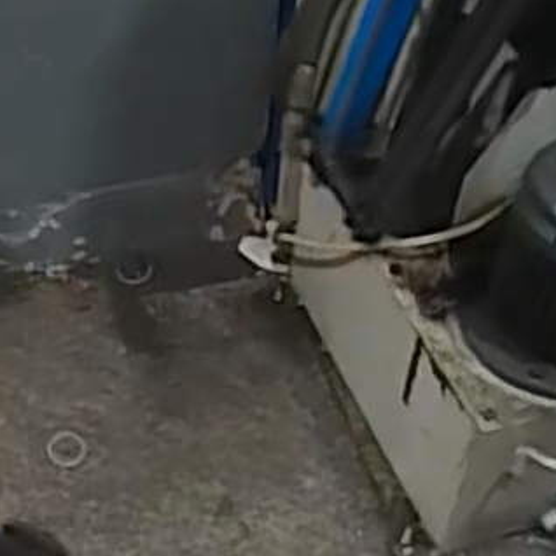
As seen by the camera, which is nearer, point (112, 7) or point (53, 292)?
point (112, 7)

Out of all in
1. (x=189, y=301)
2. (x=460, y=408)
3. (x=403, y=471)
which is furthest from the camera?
(x=189, y=301)

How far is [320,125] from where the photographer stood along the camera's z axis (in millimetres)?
1132

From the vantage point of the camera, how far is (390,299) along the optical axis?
4.275ft

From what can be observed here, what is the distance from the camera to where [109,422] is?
142.5cm

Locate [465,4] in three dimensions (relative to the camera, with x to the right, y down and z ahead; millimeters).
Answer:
(171, -252, 1041)

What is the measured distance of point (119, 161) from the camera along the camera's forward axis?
5.005ft

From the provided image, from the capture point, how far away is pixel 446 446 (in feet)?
4.041

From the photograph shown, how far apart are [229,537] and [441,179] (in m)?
0.505

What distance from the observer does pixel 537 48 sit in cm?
107.8

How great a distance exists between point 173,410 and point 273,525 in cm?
21.7

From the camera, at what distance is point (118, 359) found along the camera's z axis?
150.2 cm

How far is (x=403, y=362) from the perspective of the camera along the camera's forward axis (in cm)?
128.9

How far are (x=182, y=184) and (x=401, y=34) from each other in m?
0.545

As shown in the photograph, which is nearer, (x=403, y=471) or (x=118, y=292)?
(x=403, y=471)

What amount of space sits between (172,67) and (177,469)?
54.2 centimetres

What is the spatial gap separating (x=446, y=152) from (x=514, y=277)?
0.525 feet

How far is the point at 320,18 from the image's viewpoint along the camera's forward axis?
3.731 feet

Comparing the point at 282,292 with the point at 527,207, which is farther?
the point at 282,292

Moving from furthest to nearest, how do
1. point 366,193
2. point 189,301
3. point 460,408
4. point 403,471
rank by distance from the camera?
point 189,301, point 403,471, point 460,408, point 366,193

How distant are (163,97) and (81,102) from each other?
0.384 feet

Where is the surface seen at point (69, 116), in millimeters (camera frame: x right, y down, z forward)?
(-283, -219, 1449)

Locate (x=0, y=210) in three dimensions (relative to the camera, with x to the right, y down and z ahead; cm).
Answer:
(-39.7, -9.8, 151.4)
